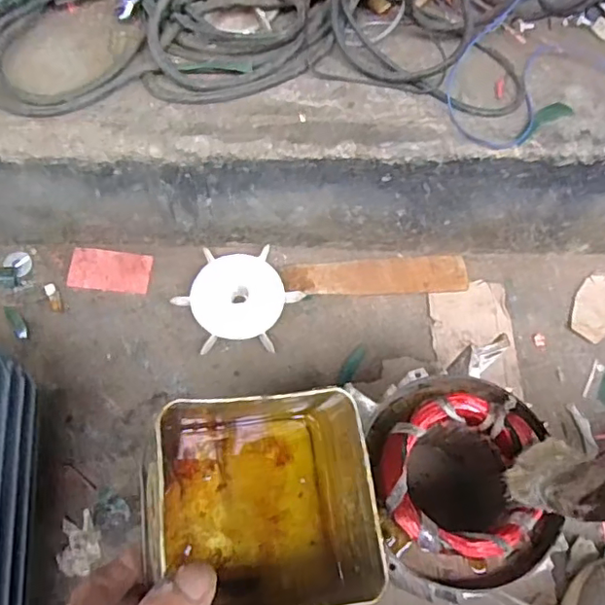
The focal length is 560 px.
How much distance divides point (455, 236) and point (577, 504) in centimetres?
35.8

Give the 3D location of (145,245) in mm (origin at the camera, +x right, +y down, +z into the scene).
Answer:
(-182, -66, 651)

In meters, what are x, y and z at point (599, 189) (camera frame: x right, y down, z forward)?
(0.300, -0.114, 0.569)

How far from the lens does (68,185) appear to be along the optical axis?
1.789 feet

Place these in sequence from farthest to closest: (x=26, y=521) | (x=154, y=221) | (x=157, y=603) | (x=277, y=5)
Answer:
(x=154, y=221) → (x=277, y=5) → (x=26, y=521) → (x=157, y=603)

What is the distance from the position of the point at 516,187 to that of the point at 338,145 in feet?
0.618

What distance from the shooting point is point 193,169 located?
1.736ft

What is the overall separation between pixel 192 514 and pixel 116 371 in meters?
0.287

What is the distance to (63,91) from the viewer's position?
20.64 inches

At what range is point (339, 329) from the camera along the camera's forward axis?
2.056 ft

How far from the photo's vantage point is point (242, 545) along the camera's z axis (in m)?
0.351

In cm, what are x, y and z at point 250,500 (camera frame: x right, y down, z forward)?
(-3.3, 12.7, 36.2)

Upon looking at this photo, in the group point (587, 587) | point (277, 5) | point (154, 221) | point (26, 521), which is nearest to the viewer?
point (26, 521)

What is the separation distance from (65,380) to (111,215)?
7.10 inches

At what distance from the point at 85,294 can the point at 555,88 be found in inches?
21.07

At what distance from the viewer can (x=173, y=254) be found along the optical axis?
65.7 cm

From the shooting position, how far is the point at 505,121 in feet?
1.745

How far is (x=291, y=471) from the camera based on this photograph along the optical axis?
377 mm

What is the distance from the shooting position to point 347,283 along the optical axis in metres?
0.649

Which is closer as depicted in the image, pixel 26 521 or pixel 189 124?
pixel 26 521

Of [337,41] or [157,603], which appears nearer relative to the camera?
[157,603]

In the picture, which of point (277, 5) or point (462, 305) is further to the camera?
point (462, 305)

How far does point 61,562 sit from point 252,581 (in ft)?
0.915
